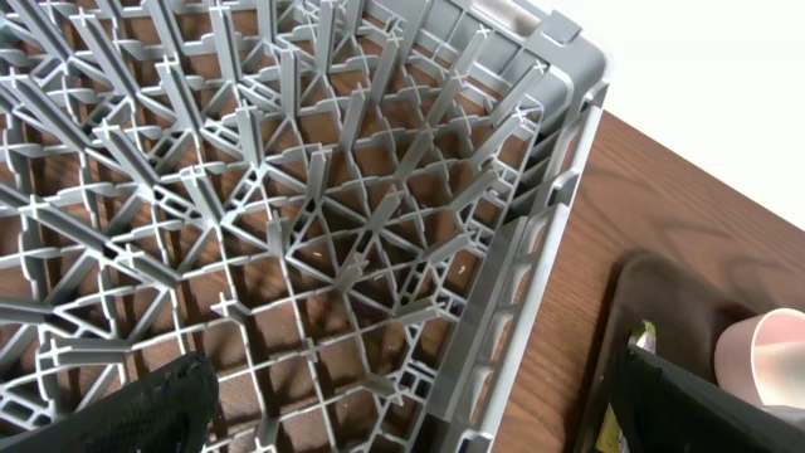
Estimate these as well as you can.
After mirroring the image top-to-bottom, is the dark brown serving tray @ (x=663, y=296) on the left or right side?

Right.

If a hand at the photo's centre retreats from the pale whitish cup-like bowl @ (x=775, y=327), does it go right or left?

Left.

